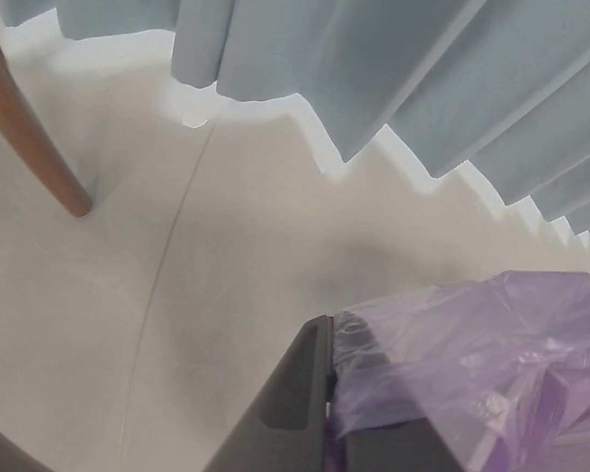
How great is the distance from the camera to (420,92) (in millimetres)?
372

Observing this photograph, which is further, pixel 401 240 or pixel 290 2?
pixel 401 240

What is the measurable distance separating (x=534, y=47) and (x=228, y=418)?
0.55 metres

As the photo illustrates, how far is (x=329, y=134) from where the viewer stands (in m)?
0.39

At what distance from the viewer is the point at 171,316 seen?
279mm

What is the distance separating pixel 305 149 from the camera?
406 millimetres

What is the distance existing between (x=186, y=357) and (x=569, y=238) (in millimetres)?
1029

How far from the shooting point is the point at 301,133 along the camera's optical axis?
414mm

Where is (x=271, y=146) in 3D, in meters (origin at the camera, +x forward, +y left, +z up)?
(0.387, 0.035, 0.126)

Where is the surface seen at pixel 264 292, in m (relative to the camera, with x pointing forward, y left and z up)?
(0.320, 0.034, -0.064)

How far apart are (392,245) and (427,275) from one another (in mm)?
75

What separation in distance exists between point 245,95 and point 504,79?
359 millimetres

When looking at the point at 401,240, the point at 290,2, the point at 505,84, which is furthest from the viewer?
the point at 401,240

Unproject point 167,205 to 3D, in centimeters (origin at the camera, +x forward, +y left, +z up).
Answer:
(31.1, 14.7, 3.0)

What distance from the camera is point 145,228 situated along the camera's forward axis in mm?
295

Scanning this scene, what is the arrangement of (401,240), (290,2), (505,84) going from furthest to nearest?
(401,240) > (505,84) > (290,2)

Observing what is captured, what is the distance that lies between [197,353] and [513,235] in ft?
2.11

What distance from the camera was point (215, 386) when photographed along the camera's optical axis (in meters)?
0.27

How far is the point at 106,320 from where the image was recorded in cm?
25.3

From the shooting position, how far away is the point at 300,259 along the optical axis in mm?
347

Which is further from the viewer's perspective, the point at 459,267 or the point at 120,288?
the point at 459,267

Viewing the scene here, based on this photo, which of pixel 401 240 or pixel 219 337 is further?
pixel 401 240

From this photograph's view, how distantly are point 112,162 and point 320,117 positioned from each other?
290 mm
